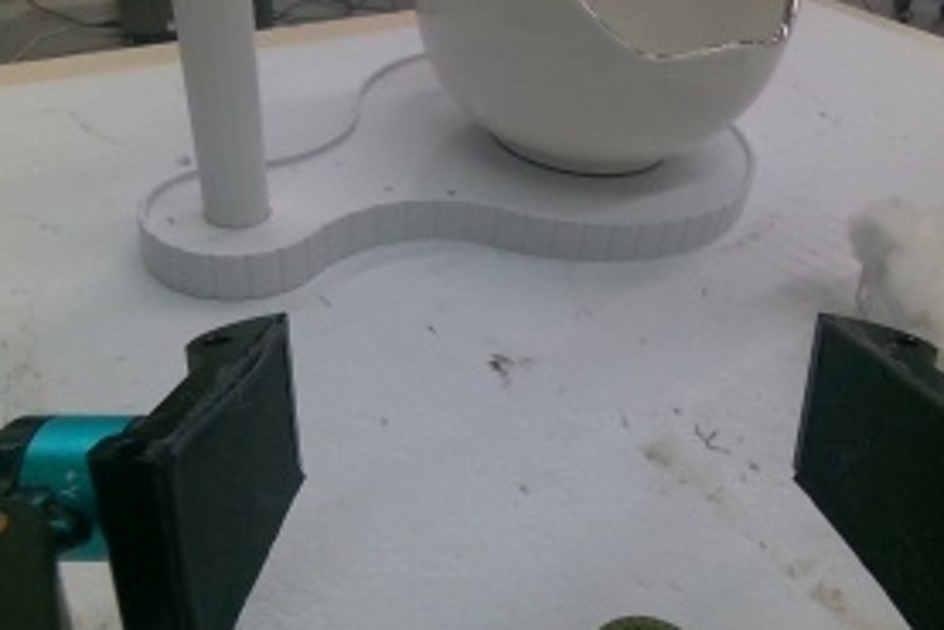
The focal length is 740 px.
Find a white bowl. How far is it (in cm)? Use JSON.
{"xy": [608, 45], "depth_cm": 22.1}
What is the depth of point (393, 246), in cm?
25.3
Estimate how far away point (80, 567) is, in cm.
14.8
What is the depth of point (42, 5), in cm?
199.8
